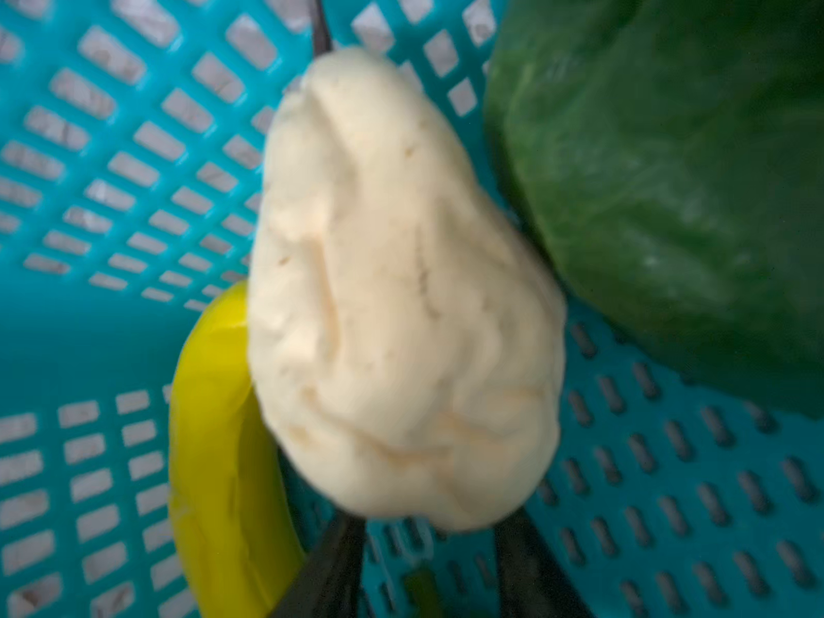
Because of the yellow banana at x=239, y=550, which side of the frame is the safe lane, left or right?
[A] right
[B] left
[A]
A card covers exactly one half of the image, right or left. Which half must it be if the yellow banana at x=239, y=550 is showing?
[A] right
[B] left
[A]
If only the left half of the picture were blacked out, would the teal basket at x=706, y=505 be mostly blacked out too?
[A] yes
[B] no
[B]
